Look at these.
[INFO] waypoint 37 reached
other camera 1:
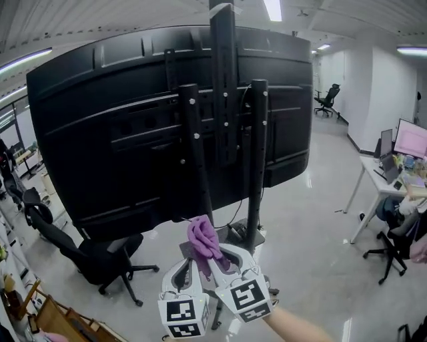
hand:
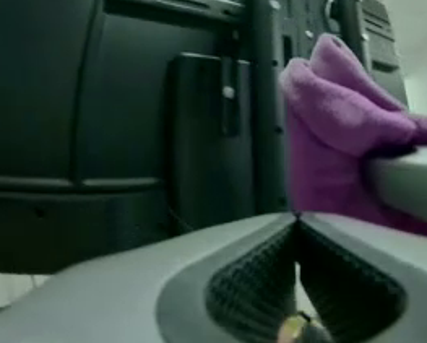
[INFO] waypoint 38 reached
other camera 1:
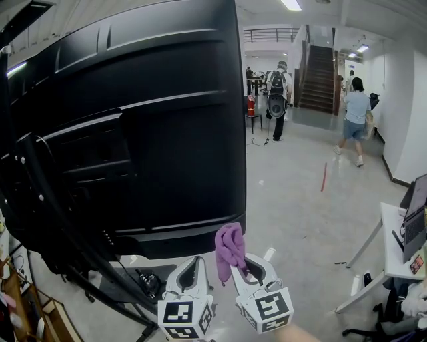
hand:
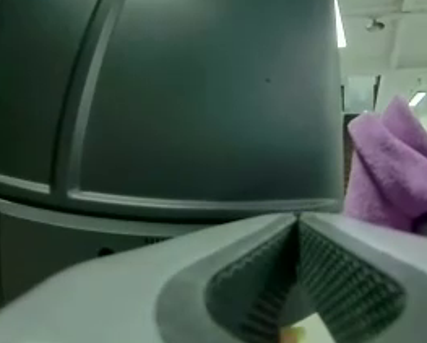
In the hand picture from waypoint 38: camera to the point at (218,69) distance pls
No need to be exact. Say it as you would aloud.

twenty-three centimetres

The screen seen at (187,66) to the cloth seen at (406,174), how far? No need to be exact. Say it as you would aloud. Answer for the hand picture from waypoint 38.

twenty centimetres

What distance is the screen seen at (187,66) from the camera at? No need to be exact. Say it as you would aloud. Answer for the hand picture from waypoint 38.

twenty-three centimetres

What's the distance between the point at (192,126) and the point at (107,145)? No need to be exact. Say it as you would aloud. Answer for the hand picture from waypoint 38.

seven centimetres

